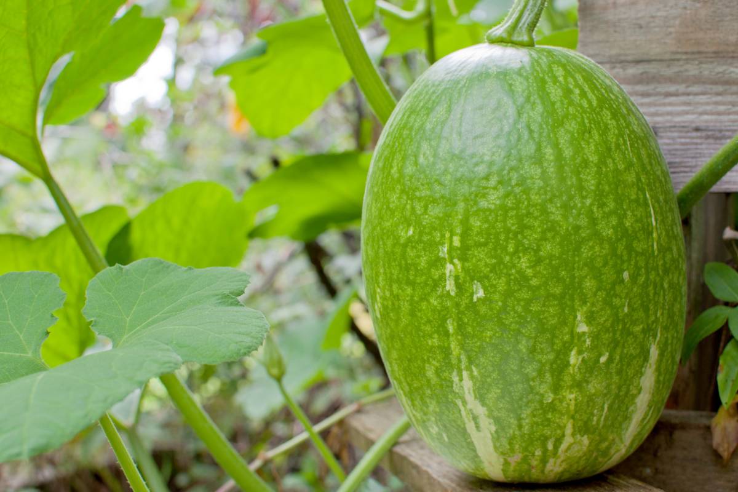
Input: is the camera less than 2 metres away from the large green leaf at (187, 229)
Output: Yes.
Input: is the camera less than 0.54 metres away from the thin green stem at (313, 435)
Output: No.
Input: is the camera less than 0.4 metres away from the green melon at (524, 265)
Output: No.
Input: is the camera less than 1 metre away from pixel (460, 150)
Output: Yes.
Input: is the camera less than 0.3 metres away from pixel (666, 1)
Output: No.
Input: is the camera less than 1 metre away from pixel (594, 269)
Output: Yes.
